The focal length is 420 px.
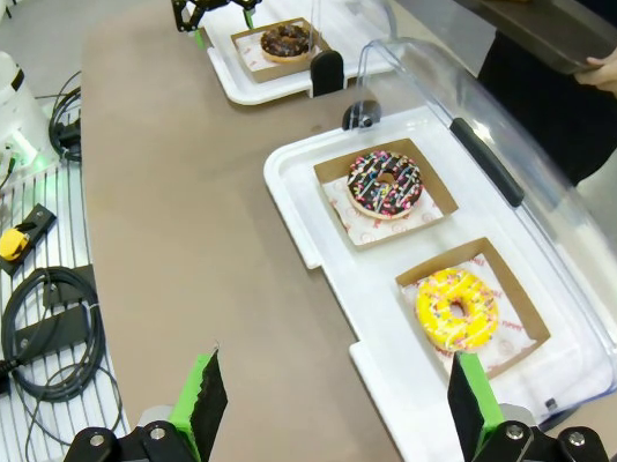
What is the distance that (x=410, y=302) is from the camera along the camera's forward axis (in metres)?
0.45

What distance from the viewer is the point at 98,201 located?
55.2 centimetres

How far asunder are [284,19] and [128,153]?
0.41 meters

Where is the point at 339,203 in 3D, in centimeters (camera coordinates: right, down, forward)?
(3.8, -3.4, 51.8)

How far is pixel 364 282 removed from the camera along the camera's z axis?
1.524ft

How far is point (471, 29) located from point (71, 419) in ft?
9.30

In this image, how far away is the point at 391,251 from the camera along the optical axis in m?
0.48

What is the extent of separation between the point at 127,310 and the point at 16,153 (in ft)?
1.84

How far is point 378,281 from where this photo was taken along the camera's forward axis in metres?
0.47

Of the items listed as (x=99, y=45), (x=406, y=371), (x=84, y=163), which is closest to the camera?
(x=406, y=371)

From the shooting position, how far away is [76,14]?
2477 mm

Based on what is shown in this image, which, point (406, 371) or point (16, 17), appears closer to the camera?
point (406, 371)

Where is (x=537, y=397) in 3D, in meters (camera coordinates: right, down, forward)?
(0.247, 0.179, 0.379)

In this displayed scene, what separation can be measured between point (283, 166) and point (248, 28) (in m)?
0.33

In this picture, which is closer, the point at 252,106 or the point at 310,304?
the point at 310,304

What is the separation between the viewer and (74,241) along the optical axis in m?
0.69

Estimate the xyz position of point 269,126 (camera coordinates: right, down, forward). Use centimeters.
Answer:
(-5.8, -15.6, 61.1)

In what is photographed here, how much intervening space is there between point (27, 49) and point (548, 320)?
10.766 feet

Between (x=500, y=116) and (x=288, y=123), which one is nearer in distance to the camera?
(x=500, y=116)

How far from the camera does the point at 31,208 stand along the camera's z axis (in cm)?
73.7

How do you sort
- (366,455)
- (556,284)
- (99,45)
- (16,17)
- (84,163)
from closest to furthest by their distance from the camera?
1. (366,455)
2. (556,284)
3. (84,163)
4. (99,45)
5. (16,17)

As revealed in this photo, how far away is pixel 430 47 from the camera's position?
455 mm

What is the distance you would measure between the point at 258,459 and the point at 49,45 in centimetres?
297.1
